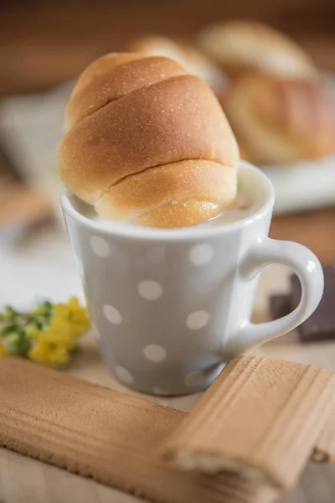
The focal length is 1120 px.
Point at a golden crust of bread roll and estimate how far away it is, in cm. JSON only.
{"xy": [147, 143], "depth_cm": 43.3}
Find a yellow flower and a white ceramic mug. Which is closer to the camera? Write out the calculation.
Yellow flower: at (59, 334), depth ≈ 49.0 cm
White ceramic mug: at (184, 291), depth ≈ 44.0 cm
Comparison: 44.0 < 49.0
Closer to the camera: white ceramic mug
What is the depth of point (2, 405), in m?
0.442
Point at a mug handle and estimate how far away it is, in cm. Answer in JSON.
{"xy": [306, 282], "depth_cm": 43.7}
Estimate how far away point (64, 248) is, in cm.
60.7
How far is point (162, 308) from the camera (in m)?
0.445
